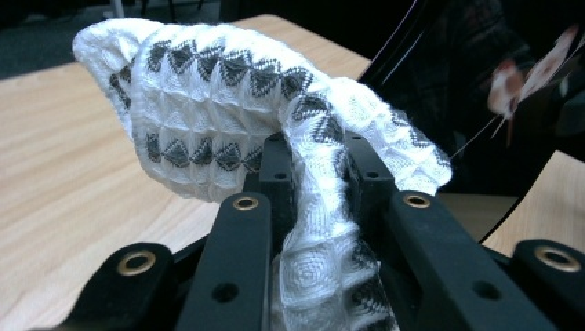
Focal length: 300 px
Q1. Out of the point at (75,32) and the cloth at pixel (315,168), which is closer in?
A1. cloth at pixel (315,168)

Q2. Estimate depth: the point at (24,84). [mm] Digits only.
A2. 320

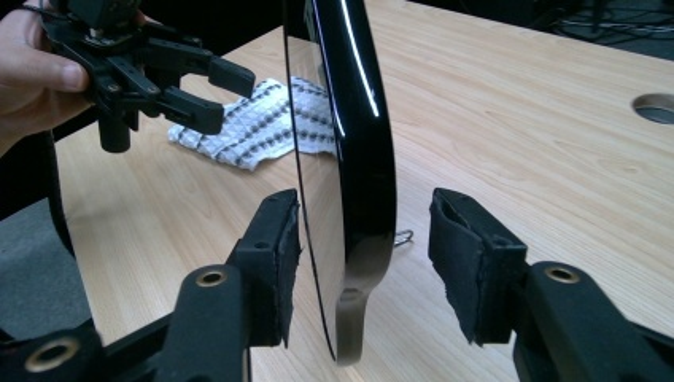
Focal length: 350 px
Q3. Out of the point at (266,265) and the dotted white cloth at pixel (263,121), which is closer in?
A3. point at (266,265)

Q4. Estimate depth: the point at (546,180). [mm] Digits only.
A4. 300

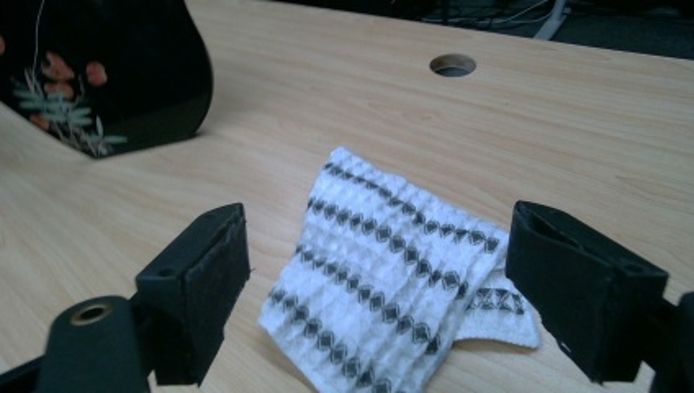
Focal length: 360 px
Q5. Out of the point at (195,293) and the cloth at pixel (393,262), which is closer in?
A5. point at (195,293)

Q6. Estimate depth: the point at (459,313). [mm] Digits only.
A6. 203

